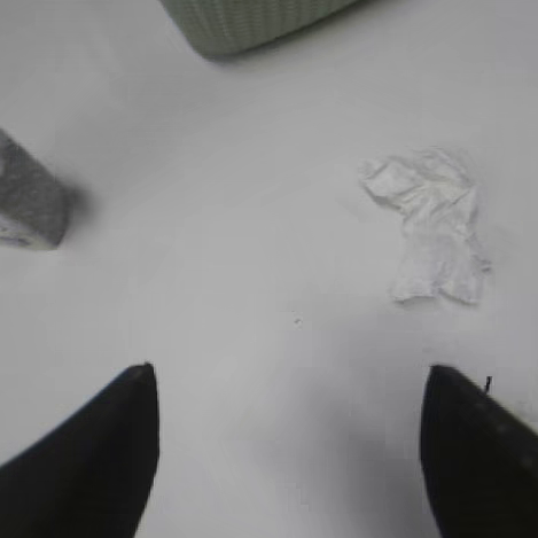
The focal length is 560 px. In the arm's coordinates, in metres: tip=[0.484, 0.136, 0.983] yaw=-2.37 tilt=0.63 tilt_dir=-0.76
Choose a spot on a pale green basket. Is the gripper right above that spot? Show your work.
Pale green basket: at (220, 28)
Going straight down, the gripper lands at: (289, 408)
Error right in the picture ≈ -0.043 m
Error up in the picture ≈ 0.223 m
Picture right, in the arm's axes = (cos(yaw), sin(yaw)) = (cos(-2.37), sin(-2.37)) = (-0.717, -0.697)
Picture up, in the arm's axes = (-sin(yaw), cos(yaw)) = (0.697, -0.717)
Move = error right × picture right + error up × picture up = -0.043 × (-0.717, -0.697) + 0.223 × (0.697, -0.717) = (0.186, -0.130) m
New position = tip + move = (0.484, 0.136) + (0.186, -0.130) = (0.670, 0.006) m
Length of the move = √(0.186² + (-0.130)²) = 0.227 m
Lined up (within 0.02 m)? 0.227 ≥ 0.02, so no
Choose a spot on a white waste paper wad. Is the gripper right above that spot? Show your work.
White waste paper wad: at (429, 184)
Going straight down, the gripper lands at: (289, 408)
Error right in the picture ≈ 0.081 m
Error up in the picture ≈ 0.128 m
Picture right, in the arm's axes = (cos(yaw), sin(yaw)) = (cos(-2.37), sin(-2.37)) = (-0.717, -0.697)
Picture up, in the arm's axes = (-sin(yaw), cos(yaw)) = (0.697, -0.717)
Move = error right × picture right + error up × picture up = 0.081 × (-0.717, -0.697) + 0.128 × (0.697, -0.717) = (0.031, -0.148) m
New position = tip + move = (0.484, 0.136) + (0.031, -0.148) = (0.515, -0.012) m
Length of the move = √(0.031² + (-0.148)²) = 0.151 m
Lined up (within 0.02 m)? 0.151 ≥ 0.02, so no
